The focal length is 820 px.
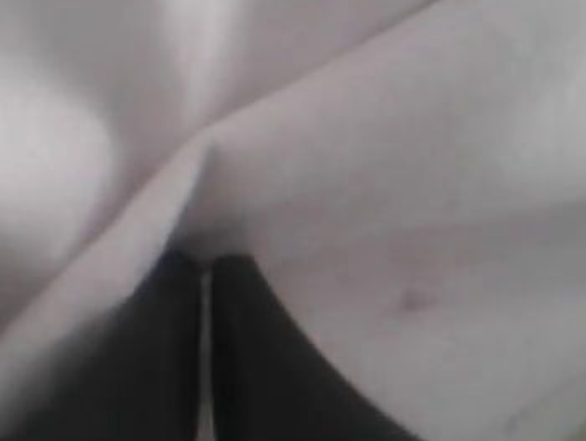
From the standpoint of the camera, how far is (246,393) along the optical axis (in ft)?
0.28

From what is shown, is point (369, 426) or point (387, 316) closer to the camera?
point (369, 426)

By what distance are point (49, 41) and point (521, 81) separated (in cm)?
7.8

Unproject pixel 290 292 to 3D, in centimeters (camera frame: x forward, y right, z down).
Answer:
(14.7, -0.1, 1.3)

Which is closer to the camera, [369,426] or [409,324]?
[369,426]

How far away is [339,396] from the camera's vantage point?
8.2 centimetres

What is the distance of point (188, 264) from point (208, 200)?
0.43 inches

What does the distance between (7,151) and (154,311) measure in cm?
2.9

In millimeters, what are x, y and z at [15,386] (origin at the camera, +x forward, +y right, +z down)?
(116, -39, 24)

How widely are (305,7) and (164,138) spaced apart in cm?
2.9

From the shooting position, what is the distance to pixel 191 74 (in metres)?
0.12

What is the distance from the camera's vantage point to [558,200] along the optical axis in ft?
0.51

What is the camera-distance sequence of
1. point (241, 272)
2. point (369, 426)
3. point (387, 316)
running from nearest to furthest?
point (369, 426), point (241, 272), point (387, 316)

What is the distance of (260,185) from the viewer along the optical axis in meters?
0.13

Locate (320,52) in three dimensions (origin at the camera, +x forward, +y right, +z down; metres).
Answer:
(0.128, 0.004, -0.026)

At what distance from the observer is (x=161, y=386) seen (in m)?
0.08

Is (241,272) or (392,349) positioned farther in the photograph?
(392,349)

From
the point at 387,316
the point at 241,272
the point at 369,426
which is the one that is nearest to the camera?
the point at 369,426

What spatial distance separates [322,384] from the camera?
3.32 inches

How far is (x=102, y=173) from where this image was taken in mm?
115

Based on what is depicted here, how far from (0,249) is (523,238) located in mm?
97

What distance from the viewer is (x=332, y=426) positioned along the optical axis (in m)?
0.08

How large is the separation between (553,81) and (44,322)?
92 mm
